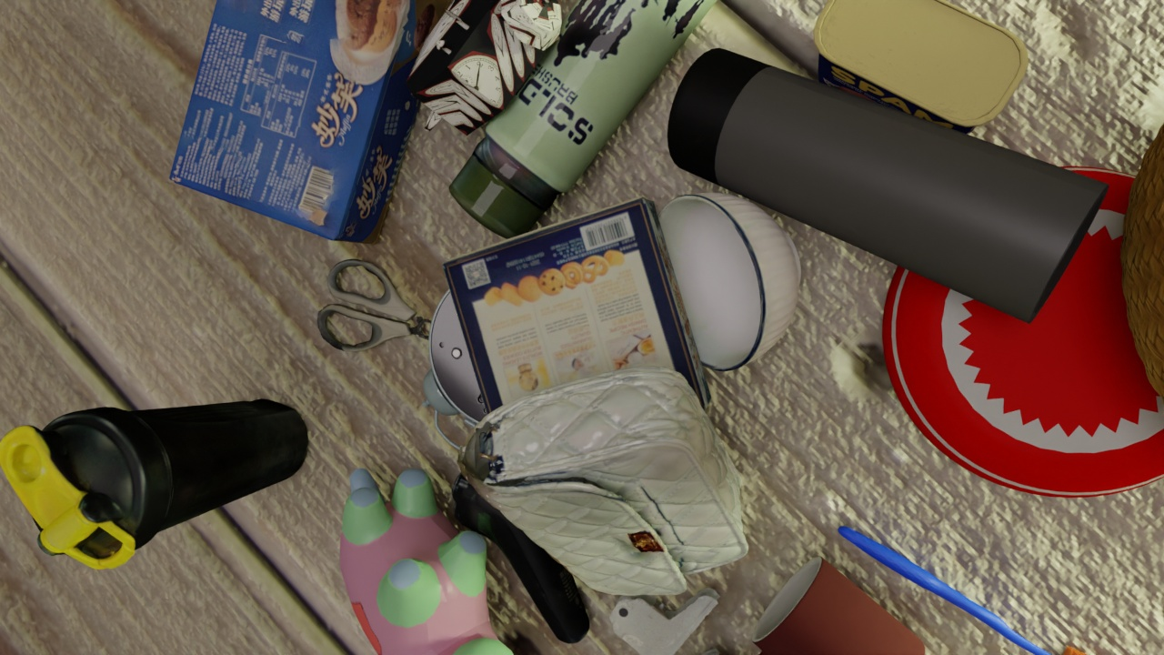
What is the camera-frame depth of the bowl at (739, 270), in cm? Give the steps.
Edge pixels: (702, 192), (753, 361)
Actual size across the line of sight ≈ 11.7 cm
Size in the image = √((753 − 702)² + (361 − 192)²) = 177 px
Focal length ≈ 830 px
Depth = focal length × actual size / size in the image = 830 × 11.7 / 177 = 54.9 cm
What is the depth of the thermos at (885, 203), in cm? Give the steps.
Edge pixels: (679, 83), (1071, 256)
Actual size across the line of sight ≈ 25.9 cm
Size in the image = √((1071 − 679)² + (256 − 83)²) = 428 px
Depth = focal length × actual size / size in the image = 830 × 25.9 / 428 = 50.2 cm
